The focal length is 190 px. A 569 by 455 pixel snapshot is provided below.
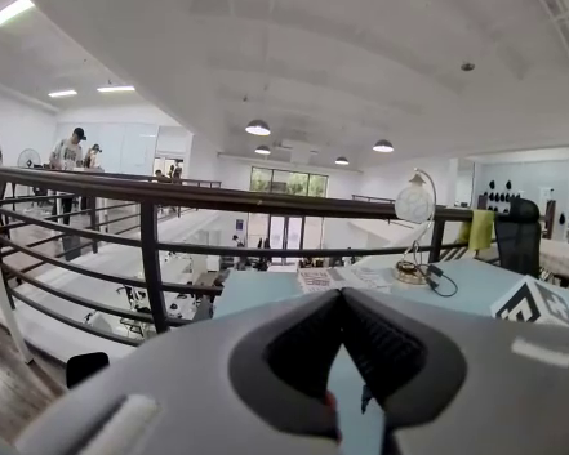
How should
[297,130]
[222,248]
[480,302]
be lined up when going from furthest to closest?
1. [297,130]
2. [222,248]
3. [480,302]

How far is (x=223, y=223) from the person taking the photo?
7102 mm

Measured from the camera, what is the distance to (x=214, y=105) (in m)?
4.729

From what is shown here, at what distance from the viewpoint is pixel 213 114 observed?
488.6cm

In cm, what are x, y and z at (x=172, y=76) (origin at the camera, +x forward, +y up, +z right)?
(269.4, 248.8, -212.9)

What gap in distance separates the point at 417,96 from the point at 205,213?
649.6 centimetres

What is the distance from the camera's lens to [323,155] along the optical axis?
688.1 cm

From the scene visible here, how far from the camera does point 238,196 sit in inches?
27.97

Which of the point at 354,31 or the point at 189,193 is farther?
the point at 354,31

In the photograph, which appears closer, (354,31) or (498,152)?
(354,31)

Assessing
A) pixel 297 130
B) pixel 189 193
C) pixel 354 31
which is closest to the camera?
pixel 189 193

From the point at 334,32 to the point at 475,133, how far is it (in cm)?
366.6

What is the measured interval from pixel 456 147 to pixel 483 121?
907 mm

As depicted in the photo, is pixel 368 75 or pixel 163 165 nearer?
pixel 368 75

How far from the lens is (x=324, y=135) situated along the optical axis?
6.095 m

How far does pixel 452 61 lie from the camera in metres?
1.751

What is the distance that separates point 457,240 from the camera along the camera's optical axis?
999mm

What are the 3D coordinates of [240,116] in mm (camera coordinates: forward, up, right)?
(5649, 3447, -1532)

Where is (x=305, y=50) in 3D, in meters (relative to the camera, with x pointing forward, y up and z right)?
(2.638, 3.153, 0.203)

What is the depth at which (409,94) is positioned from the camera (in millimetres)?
3145

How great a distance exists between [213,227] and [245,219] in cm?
119.9

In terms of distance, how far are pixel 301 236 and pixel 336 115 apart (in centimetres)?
490.0

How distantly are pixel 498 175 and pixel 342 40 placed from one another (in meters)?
5.328
